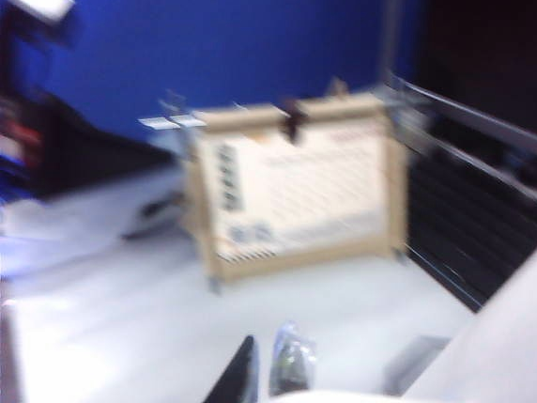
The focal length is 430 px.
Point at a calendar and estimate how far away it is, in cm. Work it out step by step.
Pixel: (300, 187)
Edges: (285, 113), (308, 264)
Span in the image = √((308 - 285)² + (264 - 113)²) = 153 px
Real span ≈ 14.8 cm
Depth = focal length · real span / span in the image = 430 · 14.8 / 153 = 41.6 cm
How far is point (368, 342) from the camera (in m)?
0.367
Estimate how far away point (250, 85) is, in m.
0.605
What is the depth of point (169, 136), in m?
0.564
